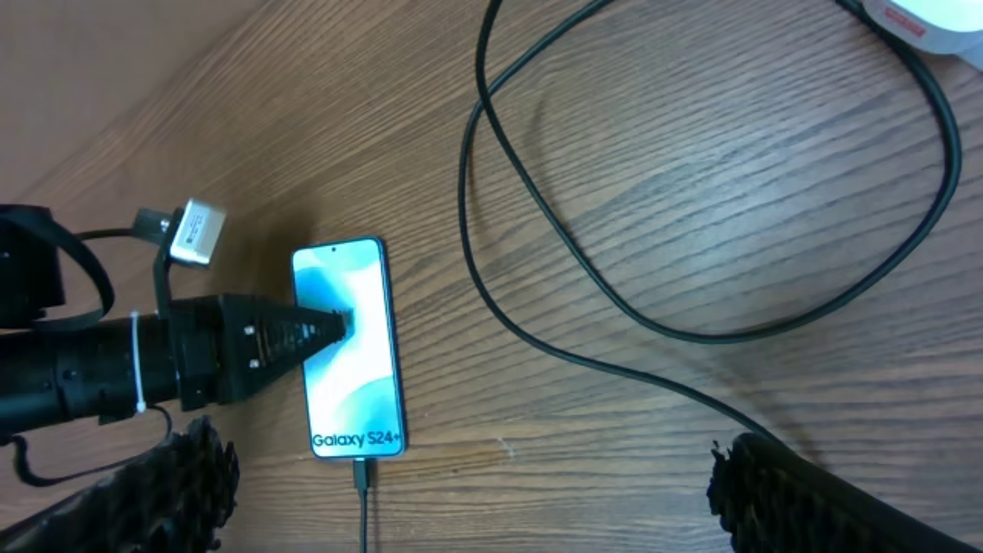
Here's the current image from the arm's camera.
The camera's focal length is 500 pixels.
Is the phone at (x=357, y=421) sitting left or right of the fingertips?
left
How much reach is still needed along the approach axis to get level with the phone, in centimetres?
21.8 cm
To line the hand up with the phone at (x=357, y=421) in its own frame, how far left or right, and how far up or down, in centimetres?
9.8 cm to the left / 18.2 cm down
